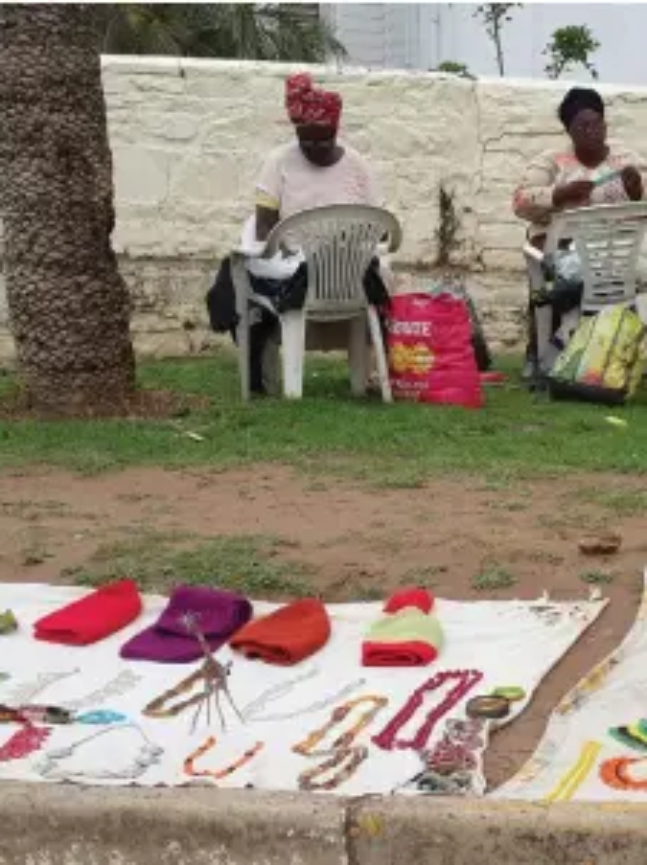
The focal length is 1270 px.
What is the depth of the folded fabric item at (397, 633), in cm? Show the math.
Opposite edges: (363, 638), (443, 638)
Physical span ≈ 20.1 cm
Span in the image = 443 - 363 = 80 px
Depth = focal length * physical span / span in the image = 1270 * 20.1 / 80 = 319.1 cm
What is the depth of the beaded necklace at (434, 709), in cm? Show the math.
Opposite edges: (461, 669), (391, 749)
Physical span ≈ 24.4 cm
Span in the image = sqrt((461 - 391)^2 + (749 - 669)^2) = 106 px
Depth = focal length * physical span / span in the image = 1270 * 24.4 / 106 = 292.3 cm
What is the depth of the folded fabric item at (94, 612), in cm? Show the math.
Opposite edges: (35, 638), (137, 585)
Physical span ≈ 30.7 cm
Span in the image = sqrt((137 - 35)^2 + (638 - 585)^2) = 115 px
Depth = focal length * physical span / span in the image = 1270 * 30.7 / 115 = 339.0 cm
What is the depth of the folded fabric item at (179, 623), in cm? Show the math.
Opposite edges: (121, 656), (252, 607)
Physical span ≈ 36.4 cm
Span in the image = sqrt((252 - 121)^2 + (656 - 607)^2) = 140 px
Depth = focal length * physical span / span in the image = 1270 * 36.4 / 140 = 330.2 cm
